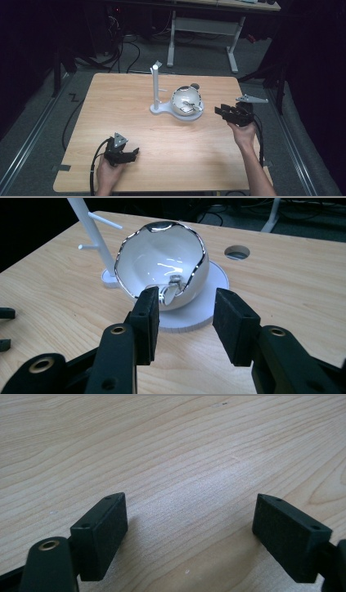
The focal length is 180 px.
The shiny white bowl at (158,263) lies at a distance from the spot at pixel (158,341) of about 130mm.
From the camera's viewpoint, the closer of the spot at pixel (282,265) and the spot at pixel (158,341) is the spot at pixel (158,341).
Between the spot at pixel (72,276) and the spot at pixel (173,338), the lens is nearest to the spot at pixel (173,338).
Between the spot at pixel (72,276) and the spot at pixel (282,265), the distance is 440mm.
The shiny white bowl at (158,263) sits 304mm from the camera.
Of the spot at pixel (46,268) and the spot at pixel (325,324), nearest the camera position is the spot at pixel (325,324).
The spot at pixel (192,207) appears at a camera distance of 1640mm.
